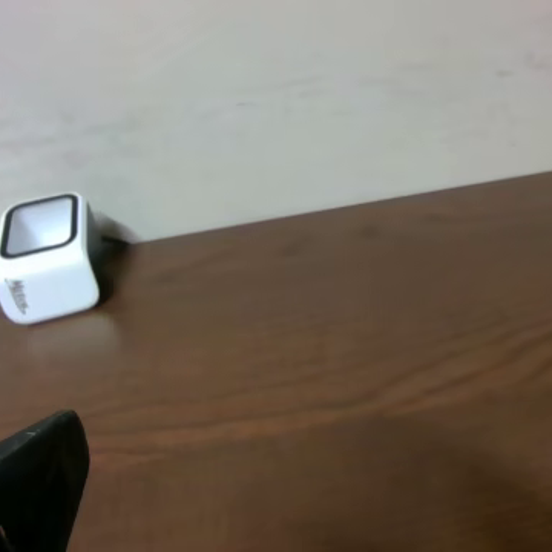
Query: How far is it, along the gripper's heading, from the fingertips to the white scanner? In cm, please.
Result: 33.6
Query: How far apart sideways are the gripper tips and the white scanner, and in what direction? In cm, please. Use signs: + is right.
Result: -26.3
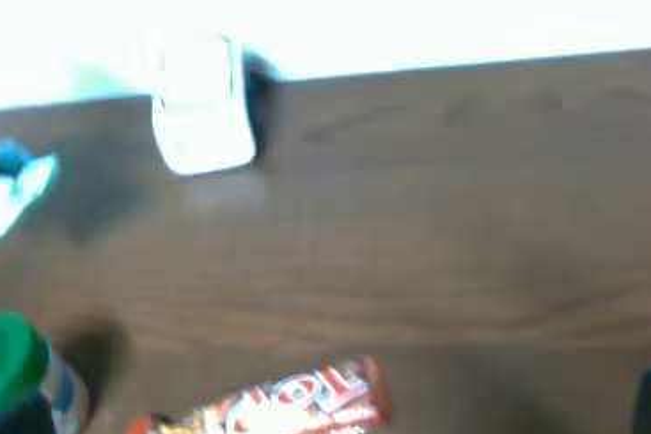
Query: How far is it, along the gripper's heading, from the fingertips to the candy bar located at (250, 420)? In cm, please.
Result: 20.0
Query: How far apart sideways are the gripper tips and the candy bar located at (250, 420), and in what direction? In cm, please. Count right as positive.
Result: -5.0
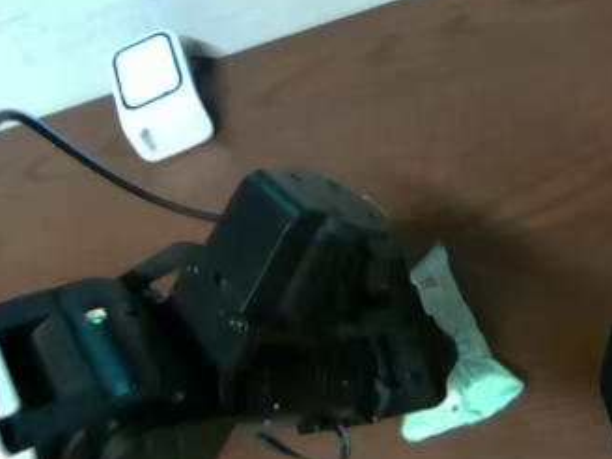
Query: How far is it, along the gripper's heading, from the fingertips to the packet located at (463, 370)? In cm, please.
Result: 22.6
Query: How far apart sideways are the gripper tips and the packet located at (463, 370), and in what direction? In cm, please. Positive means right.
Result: +11.3
